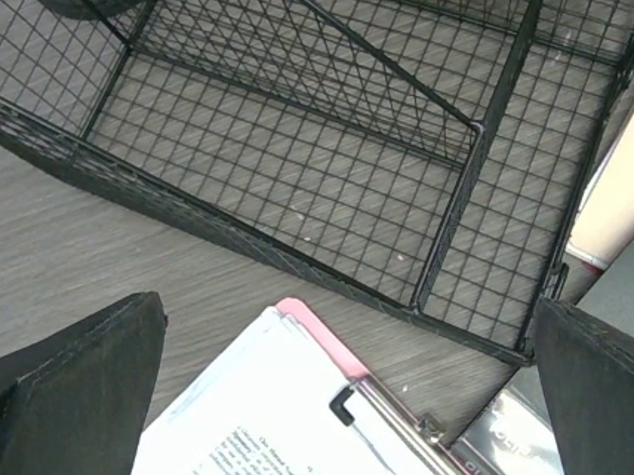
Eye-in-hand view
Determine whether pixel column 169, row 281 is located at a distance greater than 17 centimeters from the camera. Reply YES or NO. YES.
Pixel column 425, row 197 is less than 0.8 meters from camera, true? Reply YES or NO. YES.
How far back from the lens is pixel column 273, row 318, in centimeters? 36.9
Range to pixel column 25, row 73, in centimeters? 44.3
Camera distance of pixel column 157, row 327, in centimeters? 15.0
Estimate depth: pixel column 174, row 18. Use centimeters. 43.2
